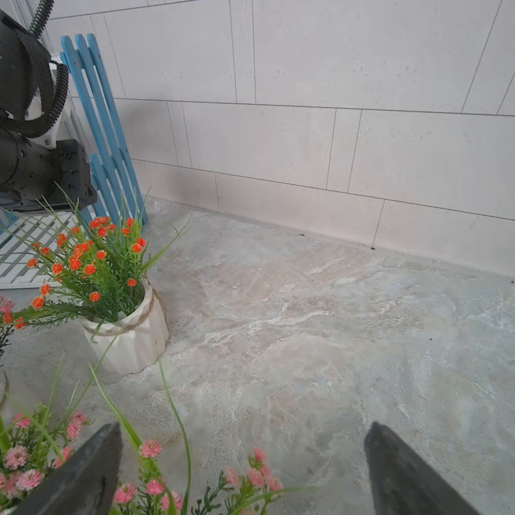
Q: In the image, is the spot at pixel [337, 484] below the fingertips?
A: yes
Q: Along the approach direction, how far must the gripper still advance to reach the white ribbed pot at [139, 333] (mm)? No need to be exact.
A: 203
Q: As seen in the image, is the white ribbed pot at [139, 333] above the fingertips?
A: yes
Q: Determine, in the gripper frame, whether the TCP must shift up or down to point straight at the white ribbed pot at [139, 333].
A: down
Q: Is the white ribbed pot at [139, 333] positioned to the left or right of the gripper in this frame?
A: left
